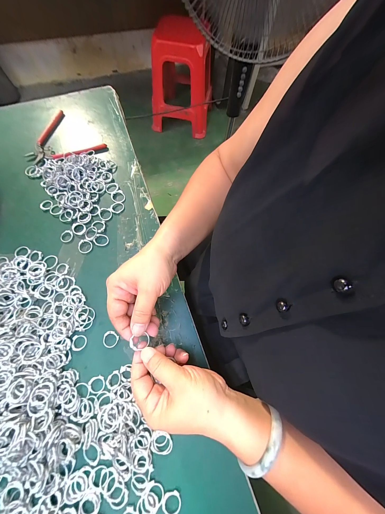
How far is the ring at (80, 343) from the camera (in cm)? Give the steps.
Edges: (77, 334), (77, 351)
Actual size ≈ 2.4 cm
Size in the image = 351 - 334 = 17 px
Focal length ≈ 190 px
Distance = focal length * actual size / size in the image = 190 * 2.4 / 17 = 26.8 cm
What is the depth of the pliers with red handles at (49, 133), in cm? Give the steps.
Edges: (57, 111), (107, 150)
Actual size ≈ 12.5 cm
Size in the image = sqrt((107 - 57)^2 + (150 - 111)^2) = 63 px
Distance = focal length * actual size / size in the image = 190 * 12.5 / 63 = 37.7 cm
